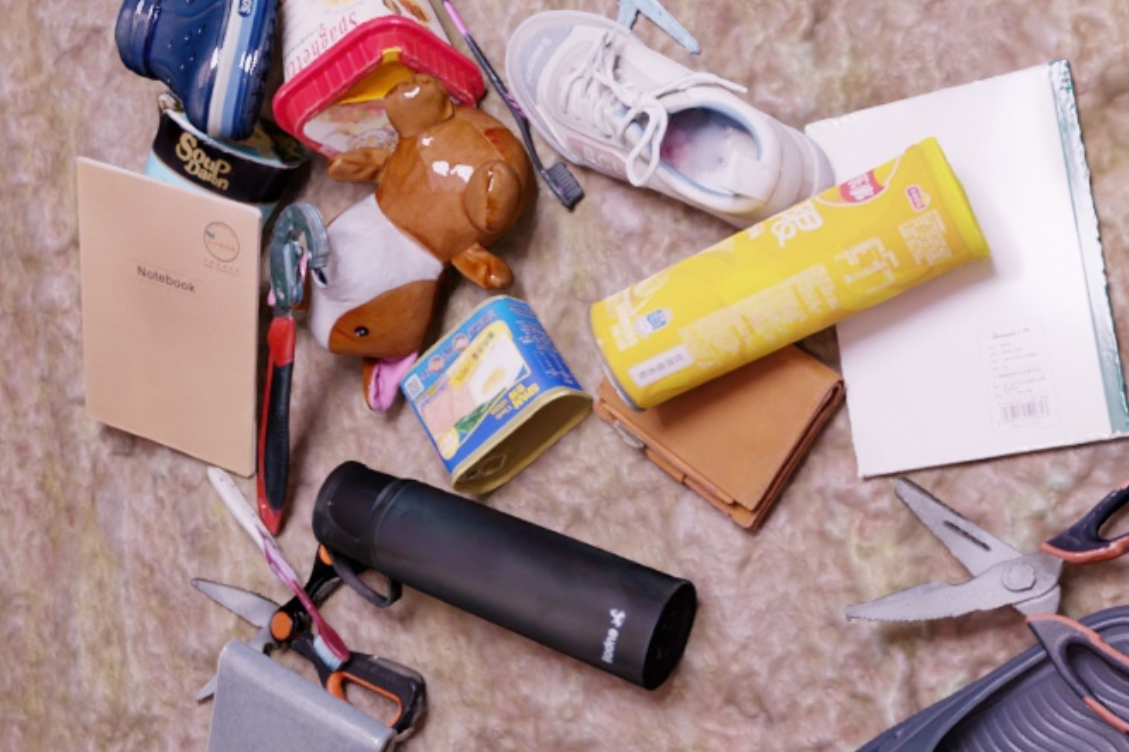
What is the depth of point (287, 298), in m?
1.017
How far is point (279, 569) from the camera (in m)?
1.072
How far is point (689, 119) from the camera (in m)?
0.888
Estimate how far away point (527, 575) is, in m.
0.936
